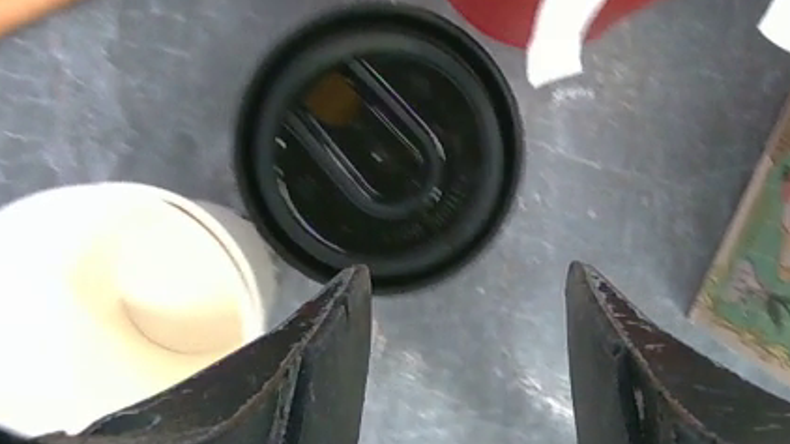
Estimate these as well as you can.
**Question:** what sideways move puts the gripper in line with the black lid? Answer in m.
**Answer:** 0.027 m left.

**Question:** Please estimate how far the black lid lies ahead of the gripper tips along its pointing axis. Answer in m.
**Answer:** 0.066 m.

